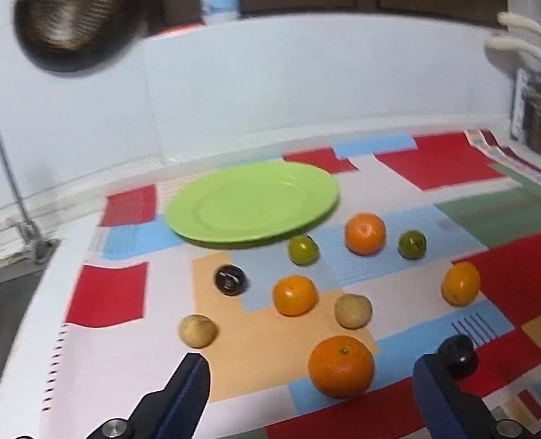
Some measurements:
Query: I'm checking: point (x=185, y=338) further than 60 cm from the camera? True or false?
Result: false
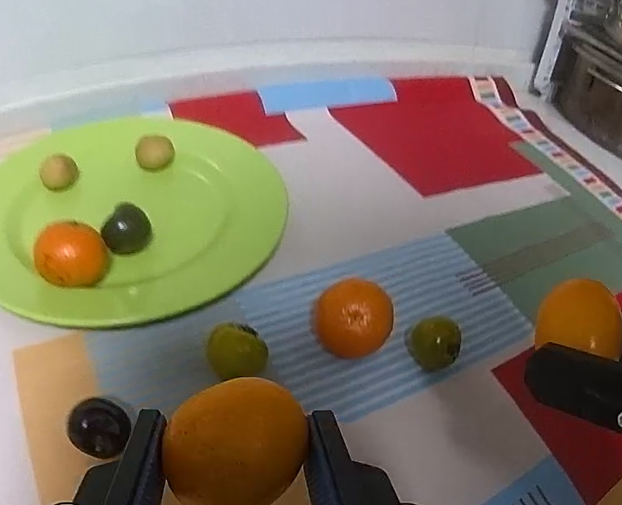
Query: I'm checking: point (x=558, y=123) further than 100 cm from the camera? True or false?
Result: false
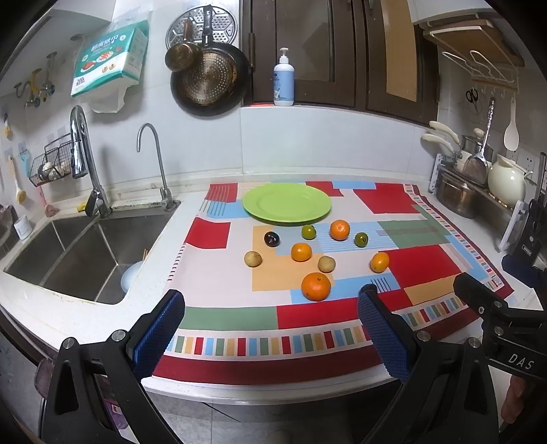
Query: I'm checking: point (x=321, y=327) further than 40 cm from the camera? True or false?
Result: false
